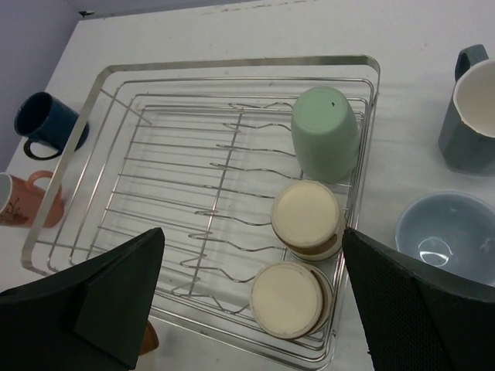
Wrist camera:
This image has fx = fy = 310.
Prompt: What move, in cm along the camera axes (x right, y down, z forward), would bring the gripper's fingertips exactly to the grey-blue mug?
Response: [19.3, -9.0, 11.4]

